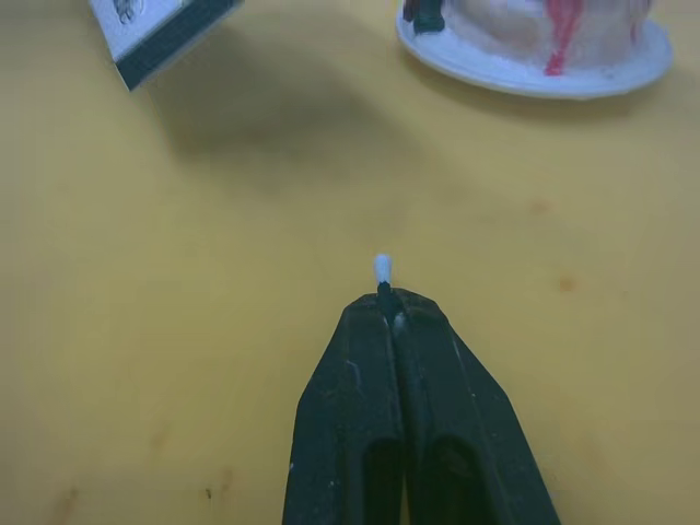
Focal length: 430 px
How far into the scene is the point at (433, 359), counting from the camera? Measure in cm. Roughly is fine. The depth is 7 cm.
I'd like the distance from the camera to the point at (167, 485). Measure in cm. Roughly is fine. 9 cm, roughly.
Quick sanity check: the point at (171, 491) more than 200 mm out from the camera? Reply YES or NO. NO
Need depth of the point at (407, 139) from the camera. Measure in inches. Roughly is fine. Around 6 in.
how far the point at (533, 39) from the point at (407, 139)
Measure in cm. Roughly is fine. 6 cm
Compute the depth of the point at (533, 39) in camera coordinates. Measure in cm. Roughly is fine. I'd estimate 17 cm.
